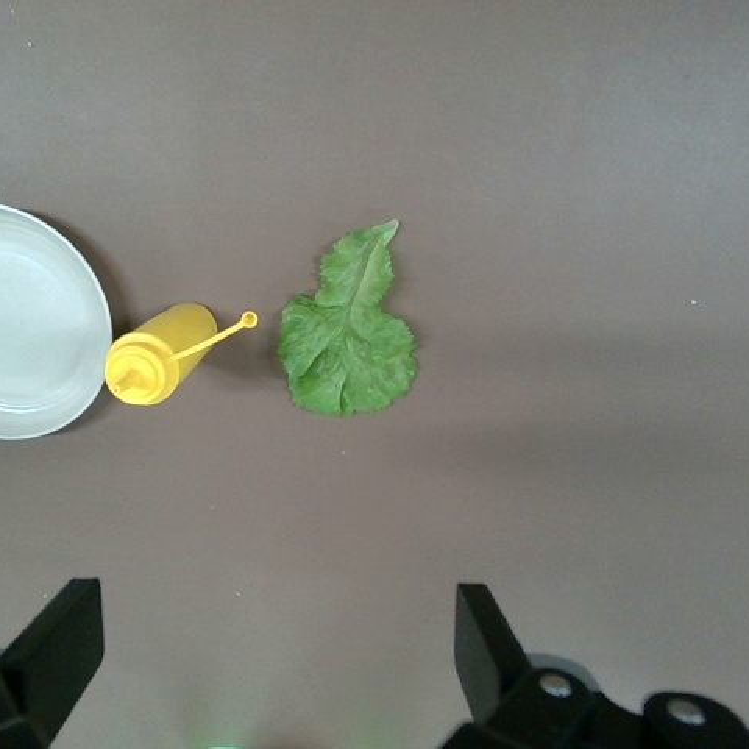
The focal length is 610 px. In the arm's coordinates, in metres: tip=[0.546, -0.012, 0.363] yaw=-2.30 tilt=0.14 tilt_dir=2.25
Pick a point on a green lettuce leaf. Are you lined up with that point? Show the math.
Green lettuce leaf: at (345, 351)
Going straight down, the gripper lands at: (315, 345)
Gap right in the image ≈ 0.024 m
Gap up in the image ≈ -0.008 m
Image right, in the arm's axes = (cos(yaw), sin(yaw)) = (cos(-2.30), sin(-2.30)) = (-0.666, -0.746)
Image up, in the arm's axes = (-sin(yaw), cos(yaw)) = (0.746, -0.666)
Move = gap right × image right + gap up × image up = 0.024 × (-0.666, -0.746) + (-0.008) × (0.746, -0.666) = (-0.022, -0.013) m
Goal = tip + move = (0.546, -0.012) + (-0.022, -0.013) = (0.524, -0.025) m
Distance to move = √((-0.022)² + (-0.013)²) = 0.026 m
Lined up (within 0.02 m)? 0.026 ≥ 0.02, so no
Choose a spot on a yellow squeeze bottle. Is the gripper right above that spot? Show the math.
Yellow squeeze bottle: at (149, 362)
Going straight down, the gripper lands at: (315, 345)
Gap right in the image ≈ -0.098 m
Gap up in the image ≈ 0.016 m, ignoring height (the point only appears below the landing spot because of the viewpoint)
Image right, in the arm's axes = (cos(yaw), sin(yaw)) = (cos(-2.30), sin(-2.30)) = (-0.666, -0.746)
Image up, in the arm's axes = (-sin(yaw), cos(yaw)) = (0.746, -0.666)
Move = gap right × image right + gap up × image up = -0.098 × (-0.666, -0.746) + 0.016 × (0.746, -0.666) = (0.077, 0.062) m
Goal = tip + move = (0.546, -0.012) + (0.077, 0.062) = (0.623, 0.050) m
Distance to move = √(0.077² + 0.062²) = 0.099 m
Lined up (within 0.02 m)? 0.099 ≥ 0.02, so no
